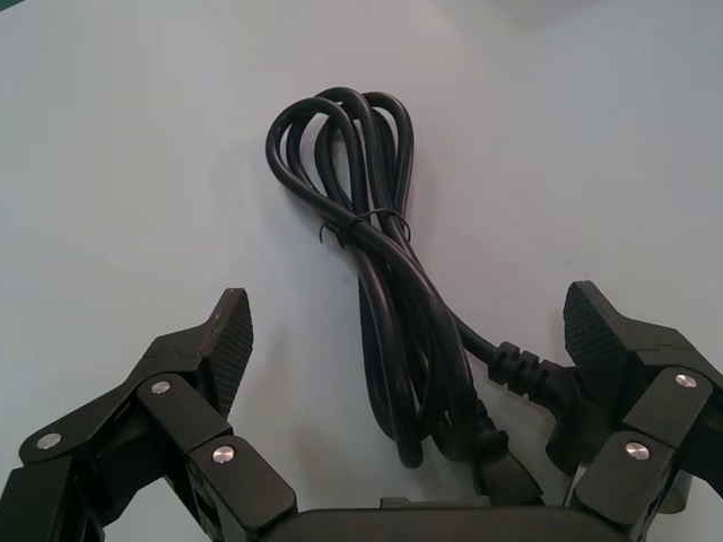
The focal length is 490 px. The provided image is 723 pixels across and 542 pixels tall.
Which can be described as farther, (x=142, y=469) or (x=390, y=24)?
(x=390, y=24)

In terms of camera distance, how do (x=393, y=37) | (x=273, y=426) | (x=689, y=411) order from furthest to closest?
(x=393, y=37), (x=273, y=426), (x=689, y=411)

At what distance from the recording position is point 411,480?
6.13 inches

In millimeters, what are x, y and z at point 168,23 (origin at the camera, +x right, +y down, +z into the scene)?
(-117, -152, 303)

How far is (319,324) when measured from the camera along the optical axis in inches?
7.37

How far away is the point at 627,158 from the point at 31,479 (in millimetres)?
208

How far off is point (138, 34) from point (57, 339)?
199 mm

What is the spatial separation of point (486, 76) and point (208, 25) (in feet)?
0.56

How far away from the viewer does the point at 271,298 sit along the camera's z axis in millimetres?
198

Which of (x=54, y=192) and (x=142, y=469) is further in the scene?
(x=54, y=192)

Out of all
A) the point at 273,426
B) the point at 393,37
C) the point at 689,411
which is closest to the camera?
the point at 689,411

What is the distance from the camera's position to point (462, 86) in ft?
0.74

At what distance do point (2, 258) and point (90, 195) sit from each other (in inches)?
1.96

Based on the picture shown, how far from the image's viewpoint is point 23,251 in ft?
0.78

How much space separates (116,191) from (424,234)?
154mm

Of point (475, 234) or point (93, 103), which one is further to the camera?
point (93, 103)

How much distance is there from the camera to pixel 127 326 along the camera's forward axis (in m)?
0.20

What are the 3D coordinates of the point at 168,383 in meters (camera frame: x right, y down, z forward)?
(-0.042, 0.024, 0.107)

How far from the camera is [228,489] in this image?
0.255ft

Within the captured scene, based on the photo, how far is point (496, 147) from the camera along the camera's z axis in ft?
0.68

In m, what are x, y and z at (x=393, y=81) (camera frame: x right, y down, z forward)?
(0.016, -0.091, 0.238)

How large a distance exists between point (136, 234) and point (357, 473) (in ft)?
0.48

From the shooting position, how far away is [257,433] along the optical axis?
175mm
